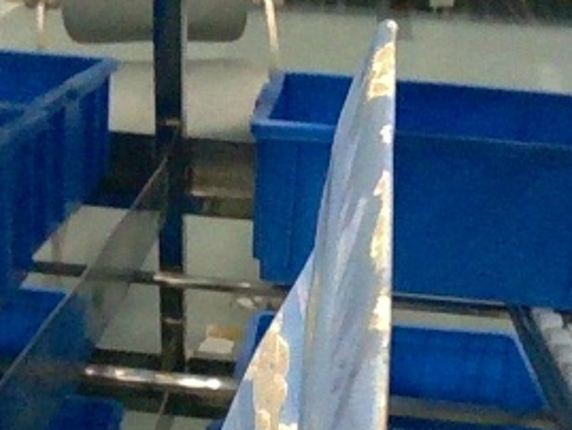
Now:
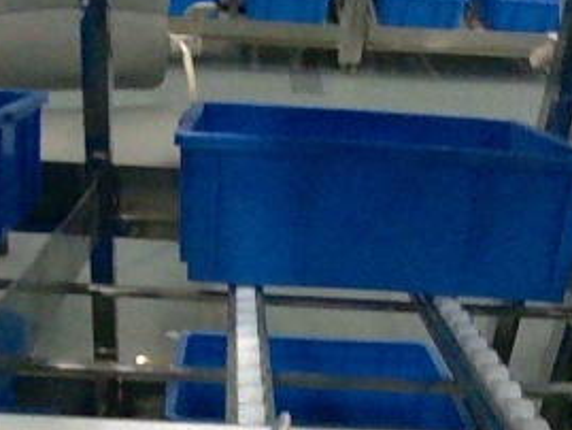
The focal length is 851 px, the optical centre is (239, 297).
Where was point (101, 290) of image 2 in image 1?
[169, 280]
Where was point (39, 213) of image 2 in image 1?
[107, 188]
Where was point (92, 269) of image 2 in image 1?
[161, 249]
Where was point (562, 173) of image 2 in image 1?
out of view
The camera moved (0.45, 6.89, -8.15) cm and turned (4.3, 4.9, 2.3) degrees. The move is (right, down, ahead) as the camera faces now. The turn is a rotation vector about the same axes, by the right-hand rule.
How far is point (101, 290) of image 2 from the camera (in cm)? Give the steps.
Same point in image 1: (169, 280)
Lens distortion: small
Corrected for the turn = (169, 280) rotated by (-4.3, -4.9, -2.3) degrees = (96, 348)
Shift in y = 348 - 290 = 58 px
Pixels from centre = 348 - 297 = 51 px
Depth = (focal length * move down - pixels from centre * move ahead) / shift = (851 * 6.89 - 51 * (-8.15)) / 58 = (5863.39 - (-415.65)) / 58 = 6279.04 / 58 = 108.3 cm
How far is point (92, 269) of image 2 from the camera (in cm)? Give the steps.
Same point in image 1: (161, 249)
Lens distortion: small
Corrected for the turn = (161, 249) rotated by (-4.3, -4.9, -2.3) degrees = (86, 317)
Shift in y = 317 - 269 = 48 px
Pixels from centre = 317 - 297 = 20 px
Depth = (focal length * move down - pixels from centre * move ahead) / shift = (851 * 6.89 - 20 * (-8.15)) / 48 = (5863.39 - (-163)) / 48 = 6026.39 / 48 = 125.5 cm
